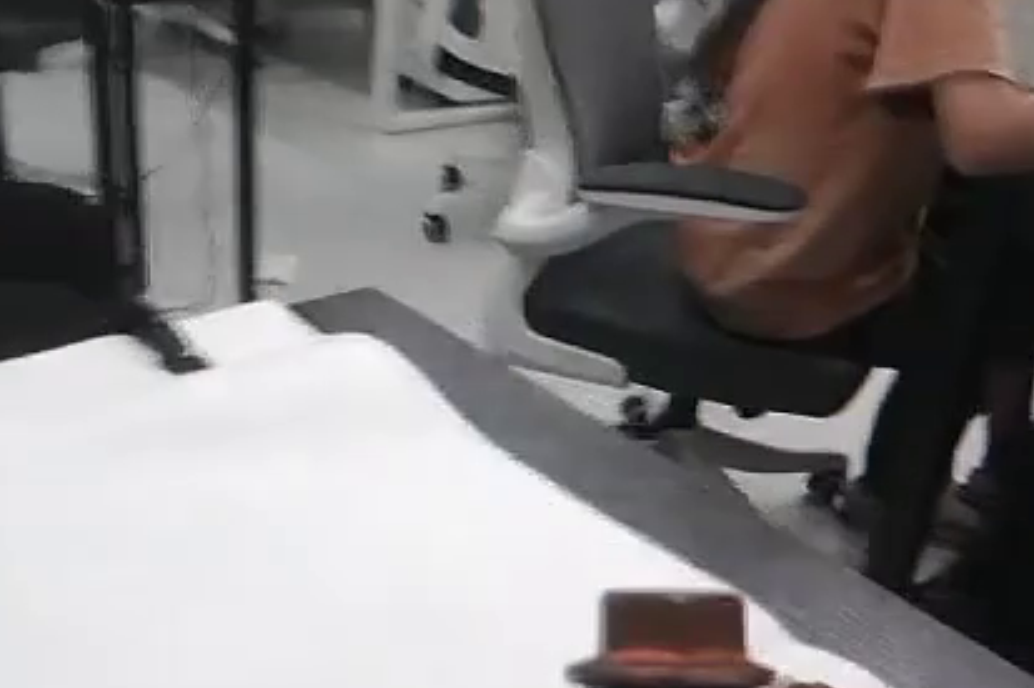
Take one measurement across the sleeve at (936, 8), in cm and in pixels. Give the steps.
Actual size ≈ 10.9 cm
Edges: (882, 8), (997, 8)
Size in the image = 997 - 882 = 115 px
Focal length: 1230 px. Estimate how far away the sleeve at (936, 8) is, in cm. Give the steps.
Distance from the camera = focal length · actual size / size in the image = 1230 · 10.9 / 115 = 116.6 cm
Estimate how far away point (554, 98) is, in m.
1.414
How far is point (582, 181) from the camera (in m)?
1.354
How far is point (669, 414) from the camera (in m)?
1.799
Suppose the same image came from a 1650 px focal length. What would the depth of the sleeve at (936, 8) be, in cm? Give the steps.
Distance from the camera = focal length · actual size / size in the image = 1650 · 10.9 / 115 = 156.4 cm
